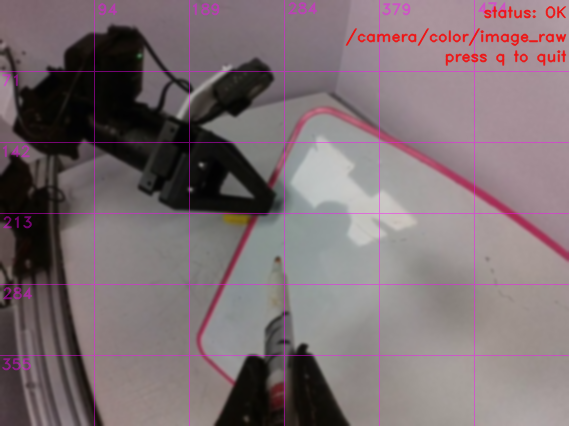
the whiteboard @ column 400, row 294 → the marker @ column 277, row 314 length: 14.6 centimetres
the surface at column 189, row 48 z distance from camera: 55.2 centimetres
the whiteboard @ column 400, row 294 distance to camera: 21.2 centimetres
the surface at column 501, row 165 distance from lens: 47.6 centimetres
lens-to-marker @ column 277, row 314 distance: 10.1 centimetres
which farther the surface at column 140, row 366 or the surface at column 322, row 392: the surface at column 140, row 366
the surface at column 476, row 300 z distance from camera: 18.2 centimetres
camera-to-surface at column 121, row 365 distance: 32.7 centimetres
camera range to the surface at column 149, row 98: 57.9 centimetres
